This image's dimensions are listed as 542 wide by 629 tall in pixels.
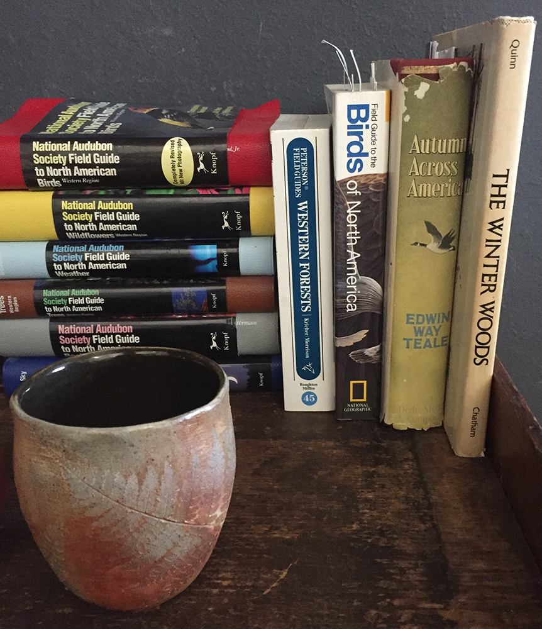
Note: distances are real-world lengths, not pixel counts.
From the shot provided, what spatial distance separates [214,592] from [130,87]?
513mm

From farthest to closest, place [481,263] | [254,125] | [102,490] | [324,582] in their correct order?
1. [254,125]
2. [481,263]
3. [324,582]
4. [102,490]

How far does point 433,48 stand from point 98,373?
42 centimetres

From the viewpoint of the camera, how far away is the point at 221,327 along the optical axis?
1.88 ft

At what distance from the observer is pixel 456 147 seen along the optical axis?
456 millimetres

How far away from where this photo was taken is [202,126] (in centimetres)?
56

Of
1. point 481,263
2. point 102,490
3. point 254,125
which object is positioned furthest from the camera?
point 254,125

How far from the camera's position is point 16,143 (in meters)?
0.52

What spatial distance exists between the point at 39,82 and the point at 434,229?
1.50 ft

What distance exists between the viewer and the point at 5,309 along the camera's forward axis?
22.4 inches

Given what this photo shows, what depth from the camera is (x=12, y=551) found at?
390 mm

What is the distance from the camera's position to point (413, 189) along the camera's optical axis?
0.47 meters

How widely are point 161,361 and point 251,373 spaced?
21 cm

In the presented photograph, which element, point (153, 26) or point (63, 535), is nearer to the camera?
point (63, 535)

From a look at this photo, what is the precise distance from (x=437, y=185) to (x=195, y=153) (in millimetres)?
211

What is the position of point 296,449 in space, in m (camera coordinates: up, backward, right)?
(-0.12, -0.50, 0.02)

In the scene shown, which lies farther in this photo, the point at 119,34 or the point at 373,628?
the point at 119,34

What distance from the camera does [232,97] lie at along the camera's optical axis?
64 centimetres

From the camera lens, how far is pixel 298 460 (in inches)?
19.0

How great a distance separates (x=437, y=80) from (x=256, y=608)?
386 millimetres

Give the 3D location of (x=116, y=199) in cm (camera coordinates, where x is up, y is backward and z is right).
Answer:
(11, -54, -14)

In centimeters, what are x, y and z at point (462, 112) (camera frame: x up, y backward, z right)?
(15, -45, 15)
